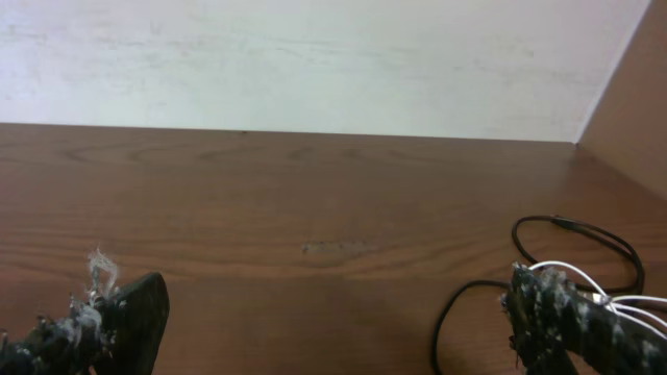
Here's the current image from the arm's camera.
> Estimate how far from the lens the brown side panel at x=636, y=115 is.
About 554 mm.
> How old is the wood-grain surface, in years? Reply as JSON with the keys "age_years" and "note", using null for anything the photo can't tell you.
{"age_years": null, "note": "The photo can't show how old the surface is."}
> Is the surface at x=378, y=315 at a shallower depth than the surface at x=498, y=151? Yes or no?
Yes
> Need depth of the white wall at x=312, y=63 from the camera.
It's roughly 548 mm from the lens.
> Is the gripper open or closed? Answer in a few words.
It is open.
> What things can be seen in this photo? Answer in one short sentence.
A brown wood-grain surface, a pale wall, a brown panel at the right, black and white cables, and two dark, ragged gripper fingers are in view.
> At what distance from the camera does the surface at x=455, y=99 appear?
Somewhere near 602 mm.
